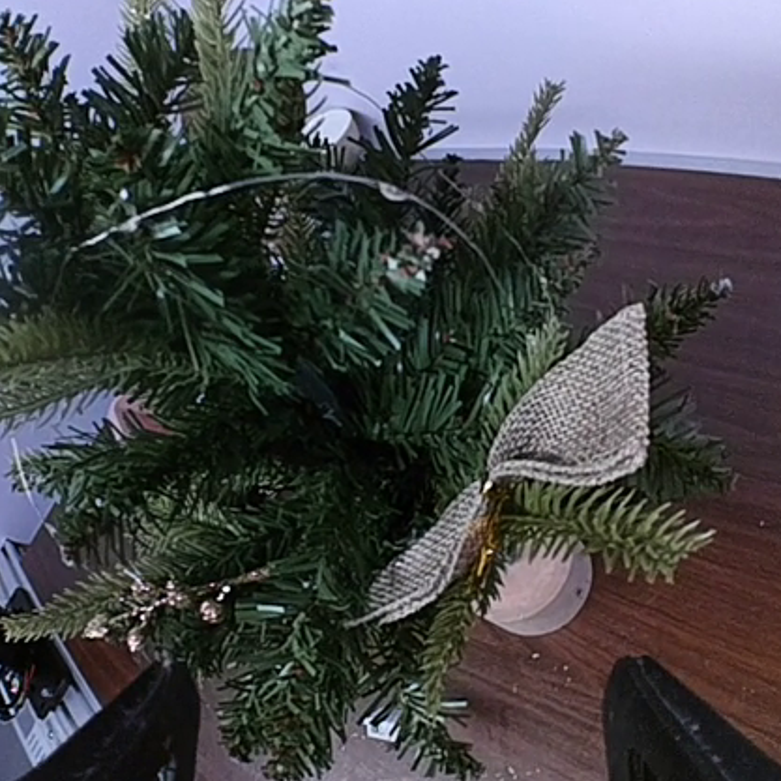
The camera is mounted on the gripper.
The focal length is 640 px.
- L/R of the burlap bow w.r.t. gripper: right
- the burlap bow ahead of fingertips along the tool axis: 6 cm
